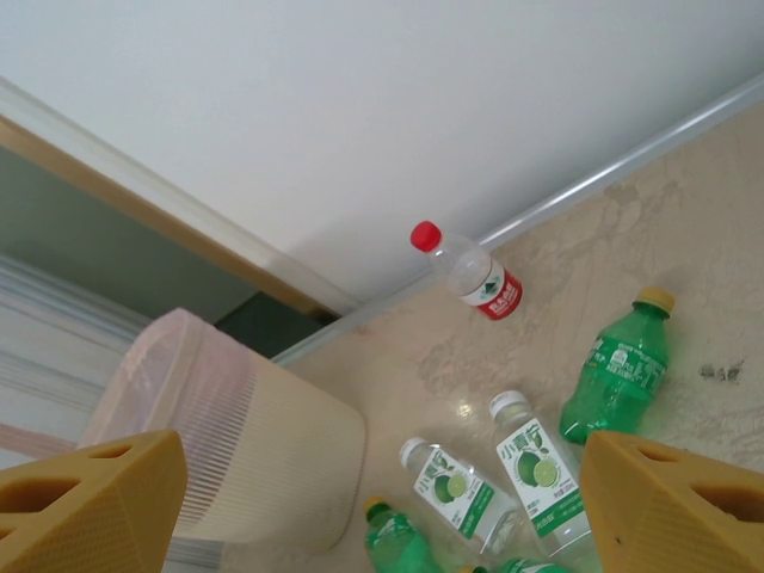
If the arm was aimed at the cap seen at (425, 235) but stopped at the green bottle seen at (627, 361), on which side of its target did it miss, left or right?
Answer: right
If the camera were centred on the green bottle seen at (627, 361) and should pan to centre the cap seen at (425, 235), which pan direction would be an error, left or right?
Answer: right
Seen from the camera, would moving leftward make the gripper's sideways miss of the red-capped bottle seen at (468, 269) worse?
Answer: yes
